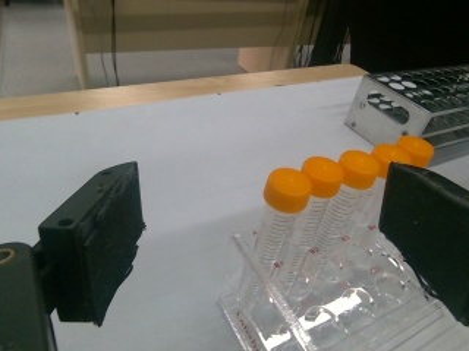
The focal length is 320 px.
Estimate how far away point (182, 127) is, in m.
0.395
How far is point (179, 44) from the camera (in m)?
1.587
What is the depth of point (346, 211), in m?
0.178
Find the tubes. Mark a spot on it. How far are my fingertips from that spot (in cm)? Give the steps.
Where the fingertips would meet: at (256, 181), depth ≈ 11.2 cm
Tubes: at (329, 176), depth ≈ 15.3 cm
Ahead = object depth - fingertip depth = 15.3 - 11.2 = 4.1 cm
Right of the fingertips ≈ 3.9 cm
Down from the fingertips ≈ -0.2 cm
Distance = √(ahead² + right² + down²) = √(4.1² + 3.9² + (-0.2)²) = 5.7 cm
